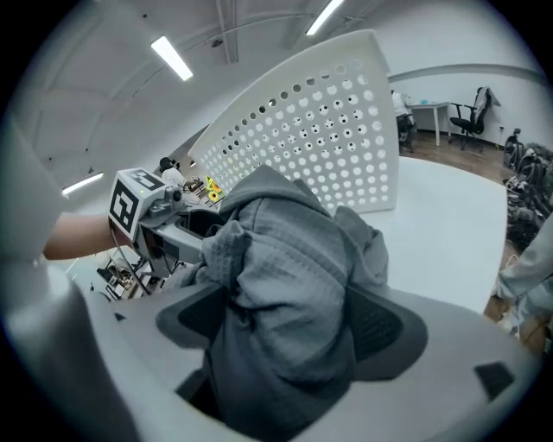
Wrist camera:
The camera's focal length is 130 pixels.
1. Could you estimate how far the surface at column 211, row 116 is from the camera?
The surface at column 211, row 116 sits about 271.1 cm away.
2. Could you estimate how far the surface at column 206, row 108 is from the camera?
The surface at column 206, row 108 sits about 255.7 cm away.
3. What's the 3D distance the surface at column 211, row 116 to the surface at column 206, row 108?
Estimated: 27.1 cm.
